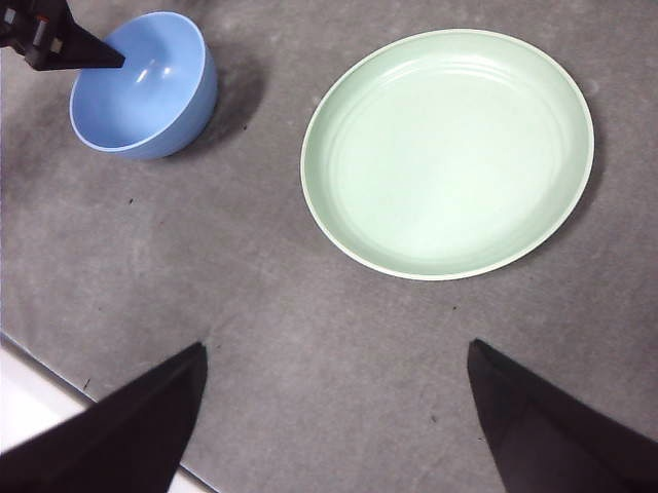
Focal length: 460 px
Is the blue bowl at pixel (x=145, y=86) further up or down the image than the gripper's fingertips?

Up.

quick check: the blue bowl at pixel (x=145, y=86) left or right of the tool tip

Left.

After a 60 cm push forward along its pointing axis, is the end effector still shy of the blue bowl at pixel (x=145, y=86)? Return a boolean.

False

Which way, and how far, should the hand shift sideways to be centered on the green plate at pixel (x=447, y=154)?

8.3 cm to the right.

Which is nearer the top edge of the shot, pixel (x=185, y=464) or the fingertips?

The fingertips.

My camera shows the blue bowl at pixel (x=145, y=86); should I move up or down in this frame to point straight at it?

Up.

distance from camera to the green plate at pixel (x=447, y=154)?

About 35.0 cm.

